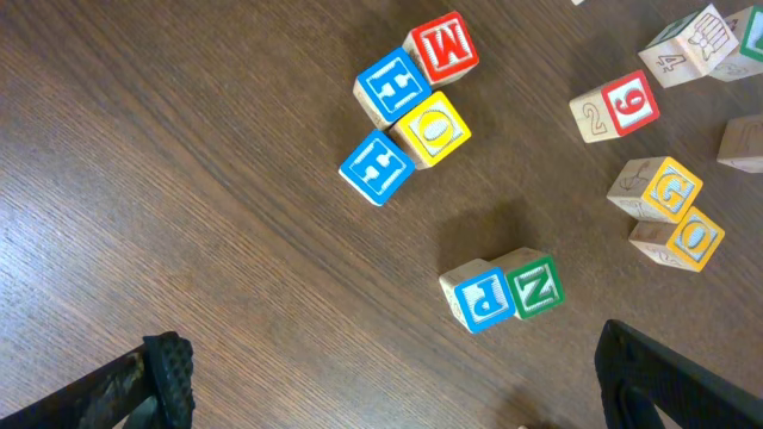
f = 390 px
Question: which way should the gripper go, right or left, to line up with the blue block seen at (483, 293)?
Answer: right

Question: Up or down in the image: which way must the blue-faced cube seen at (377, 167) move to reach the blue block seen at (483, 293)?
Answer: down

